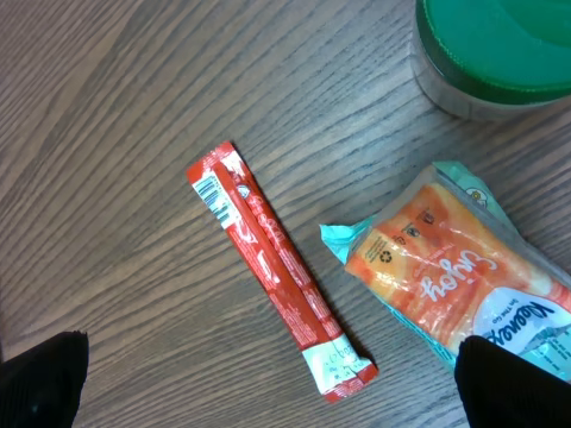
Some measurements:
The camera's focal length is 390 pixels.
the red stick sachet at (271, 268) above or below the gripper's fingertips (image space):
above
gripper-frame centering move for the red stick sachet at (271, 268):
2 millimeters left, 47 millimeters down
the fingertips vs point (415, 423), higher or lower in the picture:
higher
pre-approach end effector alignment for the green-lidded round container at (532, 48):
70 millimeters right, 69 millimeters up
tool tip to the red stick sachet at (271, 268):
121 millimeters
